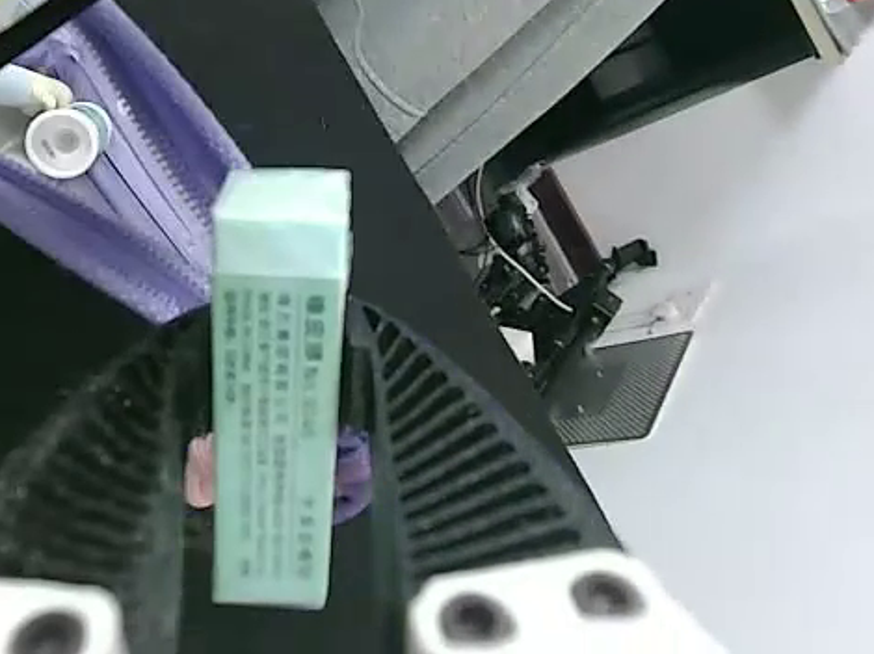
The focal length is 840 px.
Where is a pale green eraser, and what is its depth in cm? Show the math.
Pixel: (281, 381)
Endpoints: (213, 386), (339, 388)
Apparent span = sqrt((339 - 213)^2 + (388 - 386)^2) = 126 px
True span ≈ 1.8 cm
Distance from the camera = focal length * true span / apparent span = 840 * 1.8 / 126 = 12.0 cm
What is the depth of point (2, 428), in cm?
27.5
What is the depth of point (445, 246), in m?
0.452
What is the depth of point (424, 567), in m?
0.085
